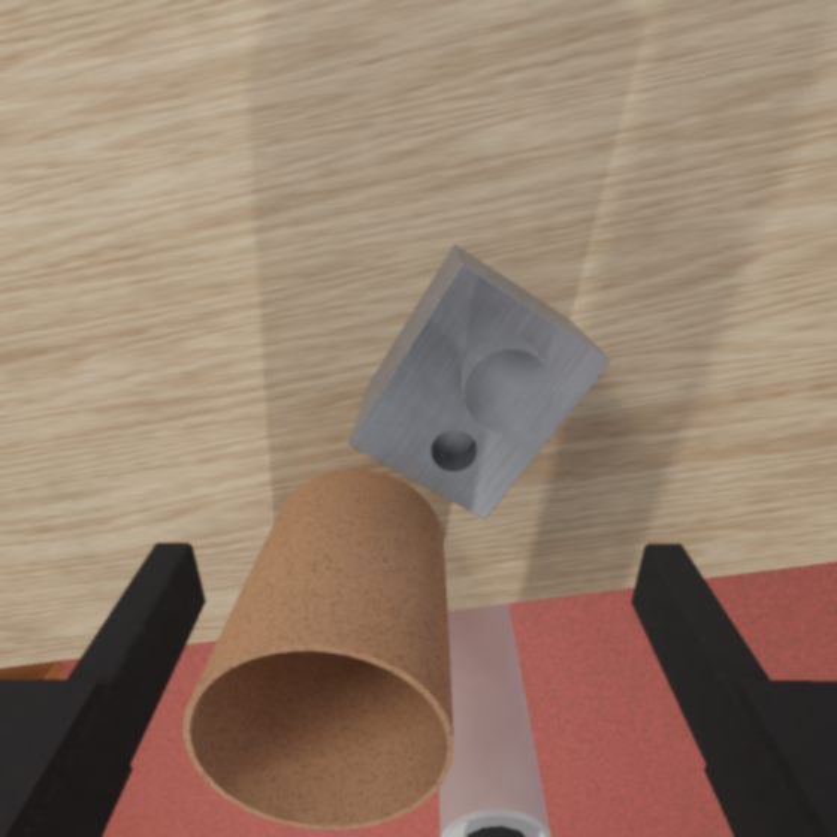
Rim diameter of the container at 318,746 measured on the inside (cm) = 10
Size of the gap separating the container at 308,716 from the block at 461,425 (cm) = 4
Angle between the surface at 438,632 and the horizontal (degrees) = 89
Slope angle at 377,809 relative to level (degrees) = 90
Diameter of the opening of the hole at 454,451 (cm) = 2
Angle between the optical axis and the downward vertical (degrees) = 23
